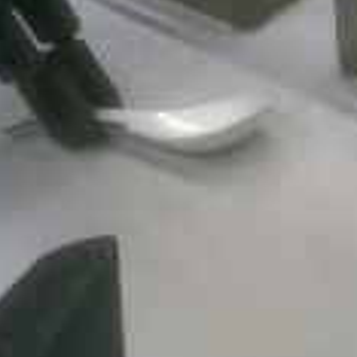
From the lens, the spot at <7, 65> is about 11 inches away.
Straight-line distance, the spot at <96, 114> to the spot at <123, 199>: 2 inches.
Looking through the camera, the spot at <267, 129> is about 12 inches away.
